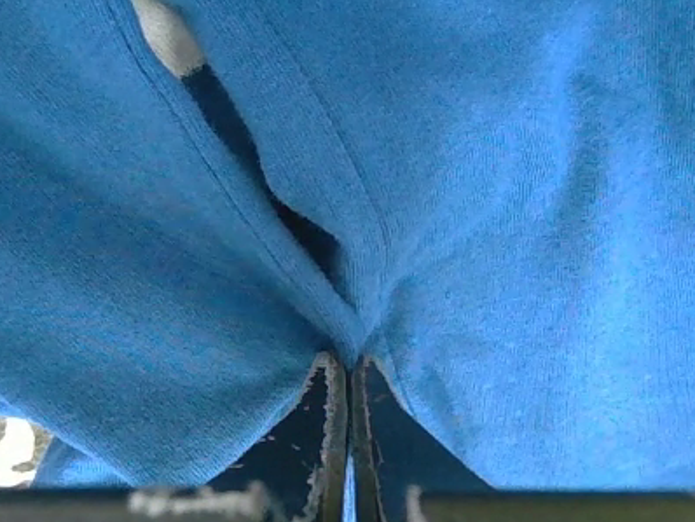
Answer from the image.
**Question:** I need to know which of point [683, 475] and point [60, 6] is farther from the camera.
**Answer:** Point [683, 475].

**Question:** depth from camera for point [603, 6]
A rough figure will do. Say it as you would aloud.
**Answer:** Twelve centimetres.

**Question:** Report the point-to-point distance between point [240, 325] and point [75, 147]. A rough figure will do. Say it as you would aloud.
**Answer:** Five centimetres.

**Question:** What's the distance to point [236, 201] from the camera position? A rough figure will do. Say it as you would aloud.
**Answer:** Thirteen centimetres.

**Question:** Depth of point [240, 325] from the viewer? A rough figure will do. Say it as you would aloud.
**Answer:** Fourteen centimetres.

